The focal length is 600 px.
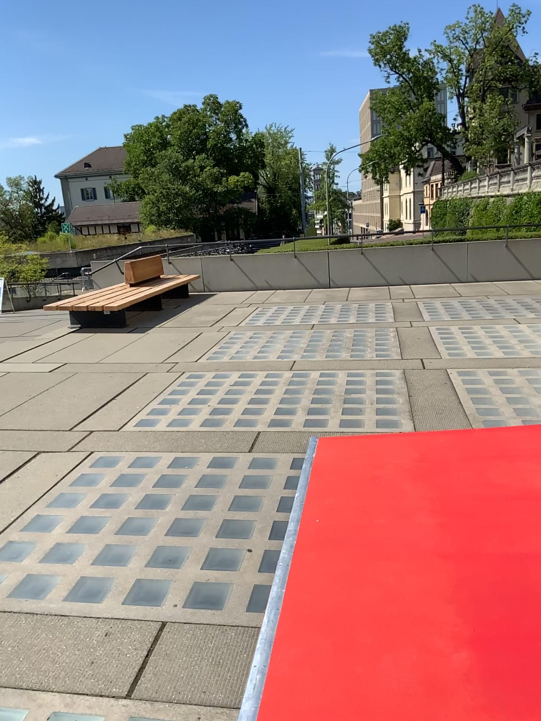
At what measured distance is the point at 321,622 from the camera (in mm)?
2227

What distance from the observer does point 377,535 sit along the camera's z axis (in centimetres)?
276

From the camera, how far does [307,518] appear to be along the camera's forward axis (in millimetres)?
3025

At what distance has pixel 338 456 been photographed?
3768 millimetres

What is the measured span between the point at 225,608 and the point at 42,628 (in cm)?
72

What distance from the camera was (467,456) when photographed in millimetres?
3457

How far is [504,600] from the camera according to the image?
222 centimetres

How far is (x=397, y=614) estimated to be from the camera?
7.27 feet

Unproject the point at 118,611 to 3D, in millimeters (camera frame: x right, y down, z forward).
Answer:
(-602, 1032, 2391)

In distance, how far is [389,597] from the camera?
232 cm

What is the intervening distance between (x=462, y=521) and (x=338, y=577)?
693mm

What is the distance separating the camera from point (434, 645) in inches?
80.5

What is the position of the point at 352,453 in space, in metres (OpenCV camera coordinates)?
(0.52, 0.64, 3.79)

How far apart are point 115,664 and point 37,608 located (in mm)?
453

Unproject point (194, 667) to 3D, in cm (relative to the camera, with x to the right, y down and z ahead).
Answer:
(-27, 112, 213)
